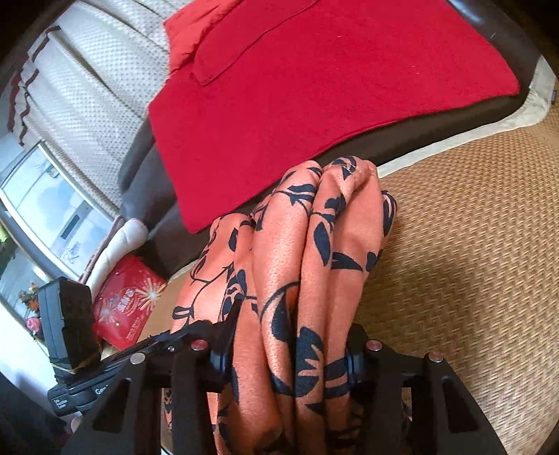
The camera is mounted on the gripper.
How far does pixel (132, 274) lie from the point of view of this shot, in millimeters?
Close to 583 millimeters.
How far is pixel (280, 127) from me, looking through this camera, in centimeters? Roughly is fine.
Its depth is about 36 centimeters.
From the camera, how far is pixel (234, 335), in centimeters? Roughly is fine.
The camera is 8 centimeters from pixel (234, 335).
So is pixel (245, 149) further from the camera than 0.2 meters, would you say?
yes
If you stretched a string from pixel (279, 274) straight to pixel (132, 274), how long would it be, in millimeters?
Looks like 712 millimeters.
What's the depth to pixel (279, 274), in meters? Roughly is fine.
Depth: 0.08 meters.
